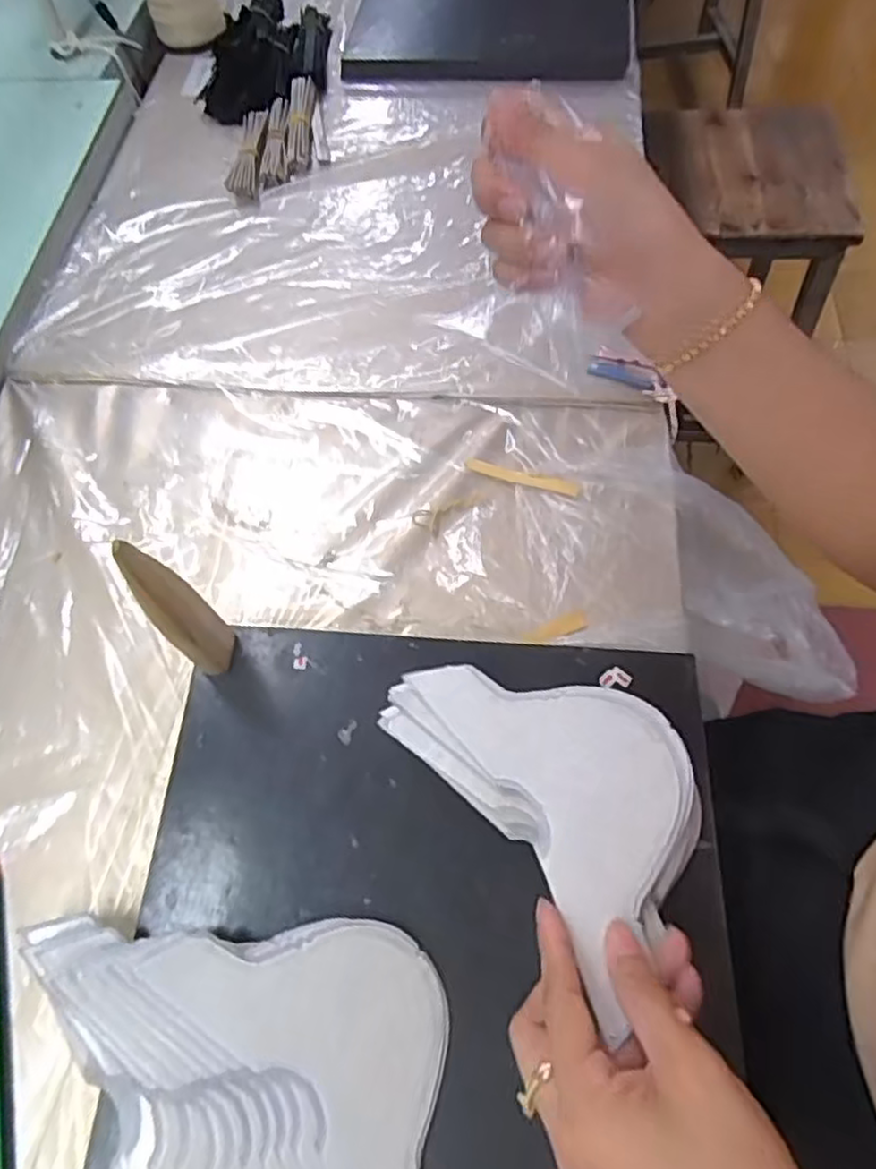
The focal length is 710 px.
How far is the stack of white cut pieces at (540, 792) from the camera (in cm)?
35.0
